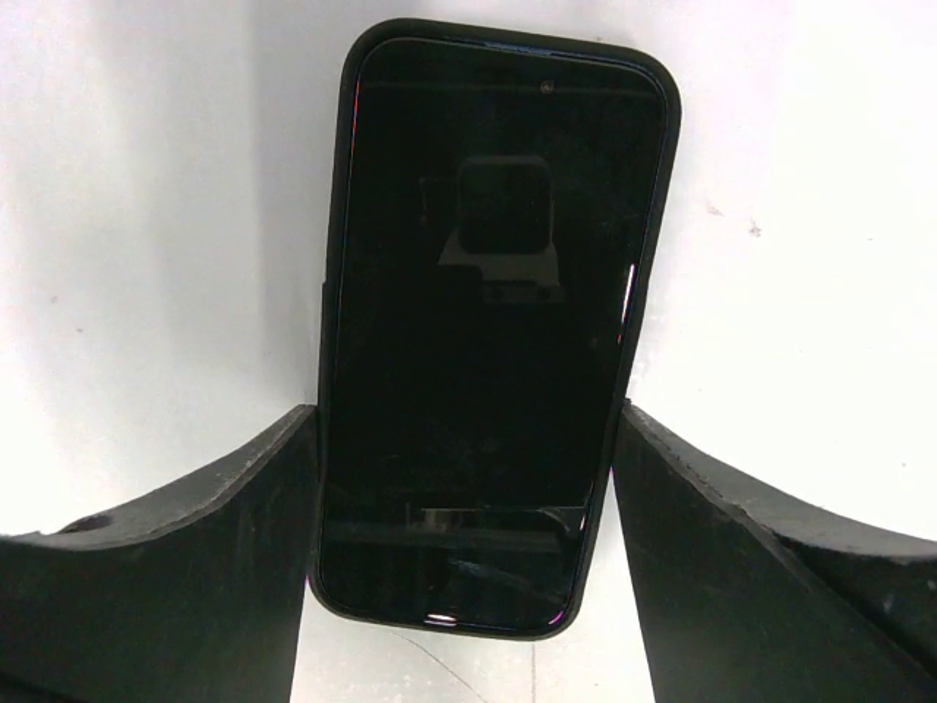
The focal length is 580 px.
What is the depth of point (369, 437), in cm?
14.9
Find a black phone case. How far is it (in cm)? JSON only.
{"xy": [388, 30], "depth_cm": 12.9}
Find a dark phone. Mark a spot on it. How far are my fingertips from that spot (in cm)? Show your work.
Where the fingertips would meet: at (465, 411), depth ≈ 14.9 cm
Dark phone: at (502, 157), depth ≈ 13.4 cm
Ahead = object depth − fingertip depth = 13.4 − 14.9 = -1.5 cm
Right of the fingertips ≈ 0.9 cm
Down from the fingertips ≈ -6.1 cm
Total distance = √(ahead² + right² + down²) = √((-1.5)² + 0.9² + (-6.1)²) = 6.3 cm
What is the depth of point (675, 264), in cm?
15.1
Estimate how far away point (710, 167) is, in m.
0.147
